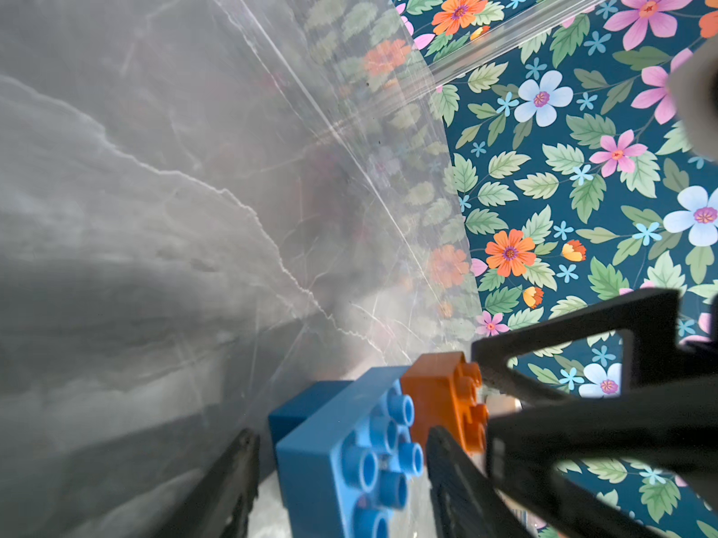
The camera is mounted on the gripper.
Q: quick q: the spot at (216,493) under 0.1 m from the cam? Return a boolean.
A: true
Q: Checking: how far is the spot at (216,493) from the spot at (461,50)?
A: roughly 706 mm
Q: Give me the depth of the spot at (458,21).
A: roughly 572 mm
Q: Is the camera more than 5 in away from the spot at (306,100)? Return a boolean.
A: true
